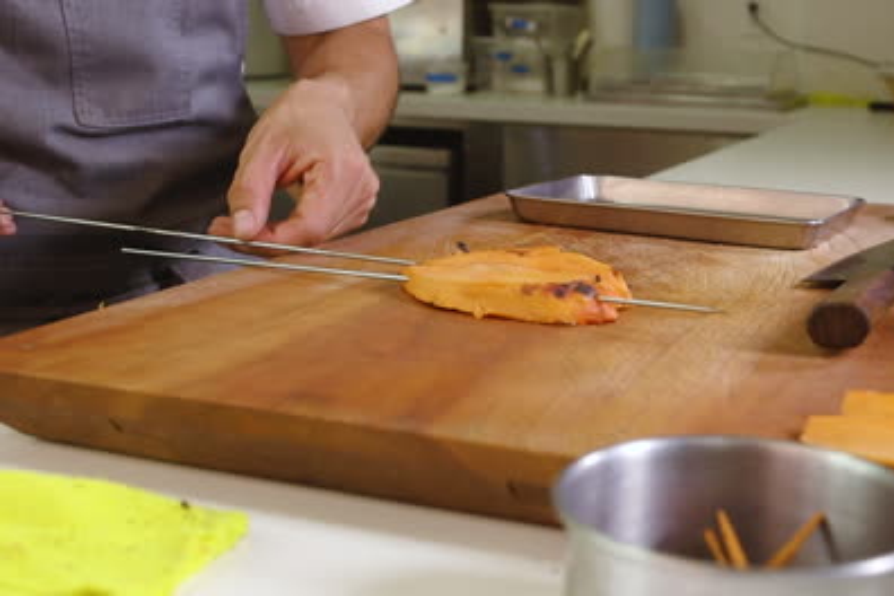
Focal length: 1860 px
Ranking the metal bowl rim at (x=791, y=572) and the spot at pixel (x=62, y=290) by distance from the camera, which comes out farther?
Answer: the spot at pixel (x=62, y=290)
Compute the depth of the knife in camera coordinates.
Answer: 105 centimeters
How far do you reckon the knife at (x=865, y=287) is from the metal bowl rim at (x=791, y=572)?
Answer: 39 centimeters
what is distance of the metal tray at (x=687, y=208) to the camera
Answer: 139 centimeters
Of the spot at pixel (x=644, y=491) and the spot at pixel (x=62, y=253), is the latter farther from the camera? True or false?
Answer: true
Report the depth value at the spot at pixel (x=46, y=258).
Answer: 137 centimeters
